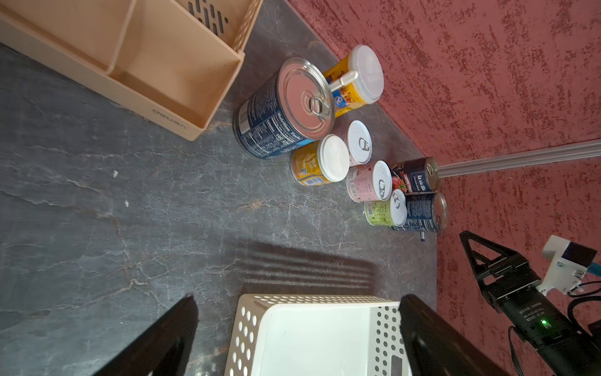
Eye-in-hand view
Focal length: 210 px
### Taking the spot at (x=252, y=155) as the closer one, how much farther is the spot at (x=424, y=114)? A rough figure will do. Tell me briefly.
31cm, approximately.

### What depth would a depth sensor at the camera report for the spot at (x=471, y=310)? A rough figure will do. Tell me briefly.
67cm from the camera.

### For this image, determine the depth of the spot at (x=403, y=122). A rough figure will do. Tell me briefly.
Roughly 67cm.

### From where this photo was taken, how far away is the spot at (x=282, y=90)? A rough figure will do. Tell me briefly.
It's roughly 22cm from the lens.

